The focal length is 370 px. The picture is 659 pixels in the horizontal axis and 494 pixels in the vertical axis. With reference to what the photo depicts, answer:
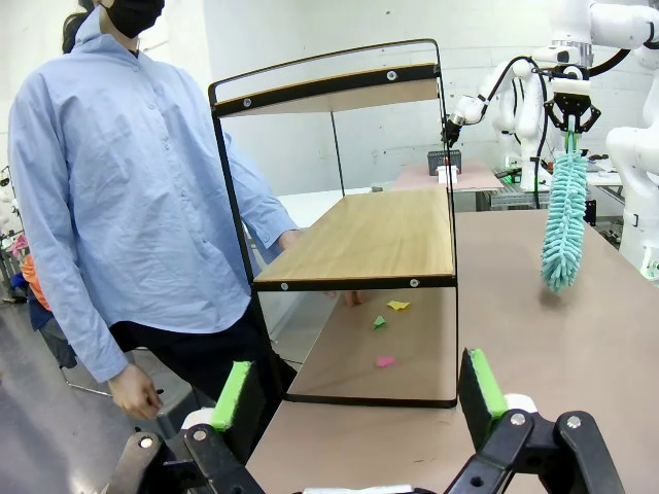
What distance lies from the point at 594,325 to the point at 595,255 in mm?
290

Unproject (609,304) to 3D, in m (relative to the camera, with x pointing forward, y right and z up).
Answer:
(0.478, 0.448, -0.081)

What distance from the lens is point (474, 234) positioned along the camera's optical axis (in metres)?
0.871

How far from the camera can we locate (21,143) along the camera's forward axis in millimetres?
398

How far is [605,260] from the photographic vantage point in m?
0.618

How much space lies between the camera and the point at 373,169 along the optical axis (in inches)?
142.40

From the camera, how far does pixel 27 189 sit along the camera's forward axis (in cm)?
41.6

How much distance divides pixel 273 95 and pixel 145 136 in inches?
13.99

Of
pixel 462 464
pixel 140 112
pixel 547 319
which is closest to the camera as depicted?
pixel 462 464

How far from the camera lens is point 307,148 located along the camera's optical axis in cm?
310.9

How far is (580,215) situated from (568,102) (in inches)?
10.07

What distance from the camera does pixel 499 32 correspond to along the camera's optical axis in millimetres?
2758

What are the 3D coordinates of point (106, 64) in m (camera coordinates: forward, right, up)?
(0.499, -0.383, 0.324)

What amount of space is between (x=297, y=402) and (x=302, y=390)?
0.077 ft

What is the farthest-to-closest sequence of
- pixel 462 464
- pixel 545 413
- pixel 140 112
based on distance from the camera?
pixel 140 112 > pixel 545 413 > pixel 462 464

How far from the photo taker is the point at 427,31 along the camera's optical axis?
2.959 m

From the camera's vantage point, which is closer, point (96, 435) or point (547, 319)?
point (547, 319)

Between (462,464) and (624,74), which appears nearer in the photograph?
(462,464)

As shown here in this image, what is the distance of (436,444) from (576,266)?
14.39 inches

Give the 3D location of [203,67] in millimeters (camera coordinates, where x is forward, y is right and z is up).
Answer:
(1773, -689, 1010)

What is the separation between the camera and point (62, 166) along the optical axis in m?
0.457

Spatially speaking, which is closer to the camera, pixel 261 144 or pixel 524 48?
pixel 261 144

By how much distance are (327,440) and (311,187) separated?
2905mm
